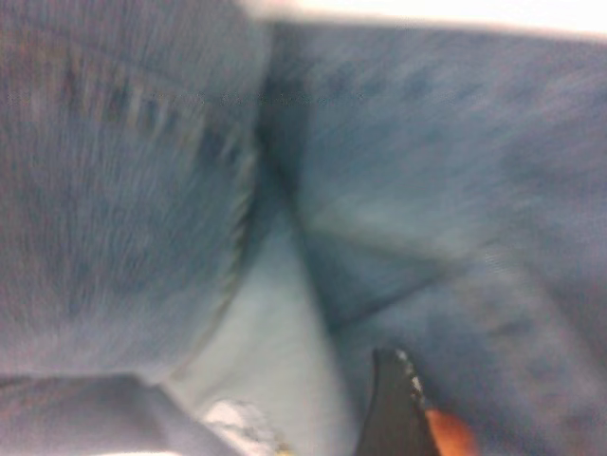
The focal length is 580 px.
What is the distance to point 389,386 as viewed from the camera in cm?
10.5

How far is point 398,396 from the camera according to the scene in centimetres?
10.1
